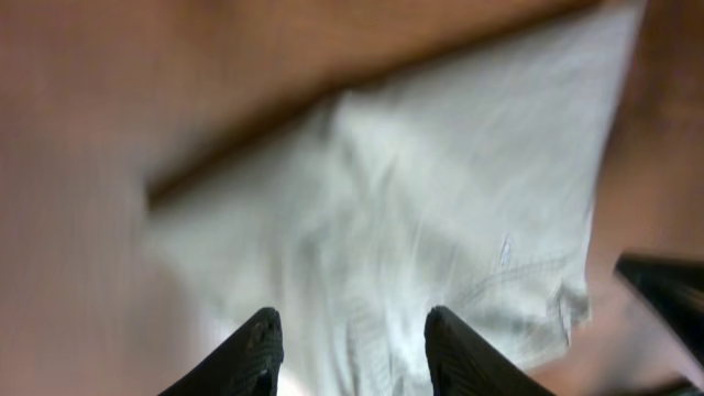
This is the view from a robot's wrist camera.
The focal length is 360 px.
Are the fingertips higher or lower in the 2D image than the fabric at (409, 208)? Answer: In the 2D image, the fingertips appear lower than the fabric at (409, 208).
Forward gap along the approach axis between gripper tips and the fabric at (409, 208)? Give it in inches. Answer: The approach-axis offset between the TCP and the fabric at (409, 208) is 5.7 inches.
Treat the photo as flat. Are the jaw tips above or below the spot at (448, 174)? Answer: The jaw tips appear below the spot at (448, 174) in the photo.
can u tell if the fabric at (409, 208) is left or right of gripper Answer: Aligning the TCP with the fabric at (409, 208) requires a shift to the right.
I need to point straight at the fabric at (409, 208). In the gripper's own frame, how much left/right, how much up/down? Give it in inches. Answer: The alignment correction needed for the fabric at (409, 208) in the gripper's frame is 1.5 inches to the right and 1.6 inches down.
